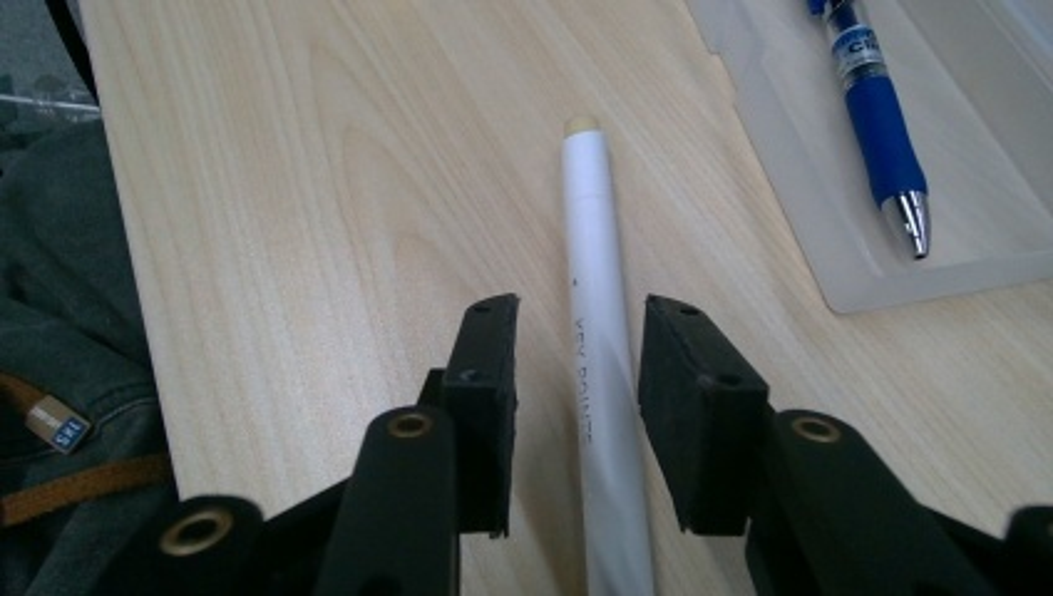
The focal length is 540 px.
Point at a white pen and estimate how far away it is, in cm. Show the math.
Pixel: (592, 237)
Edges: (576, 359), (630, 355)
Size in the image = √((630 − 576)² + (359 − 355)²) = 54 px
True size ≈ 1.3 cm
Distance = focal length × true size / size in the image = 540 × 1.3 / 54 = 13.0 cm
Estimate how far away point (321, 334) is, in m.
0.135
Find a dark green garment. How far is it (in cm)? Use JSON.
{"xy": [60, 309], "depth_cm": 24.0}
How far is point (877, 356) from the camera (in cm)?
12.8
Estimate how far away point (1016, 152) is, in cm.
15.1
